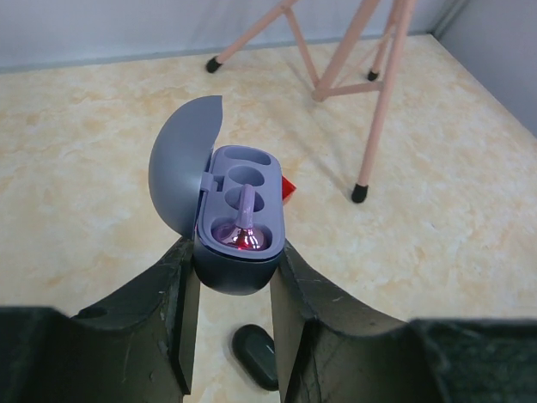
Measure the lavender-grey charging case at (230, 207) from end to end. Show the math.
Real size ≈ 6.0 cm
Edges: (172, 114), (272, 273)
Apparent size = √((272 - 172)² + (273 - 114)²) = 188 px
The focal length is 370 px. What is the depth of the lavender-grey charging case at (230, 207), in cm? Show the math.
Distance = focal length × real size / apparent size = 370 × 6.0 / 188 = 11.8 cm
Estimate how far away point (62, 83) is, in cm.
51.2
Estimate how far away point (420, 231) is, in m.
0.513
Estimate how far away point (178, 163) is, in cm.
11.5
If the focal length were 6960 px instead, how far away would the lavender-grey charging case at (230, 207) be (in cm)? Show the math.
Distance = focal length × real size / apparent size = 6960 × 6.0 / 188 = 222.1 cm
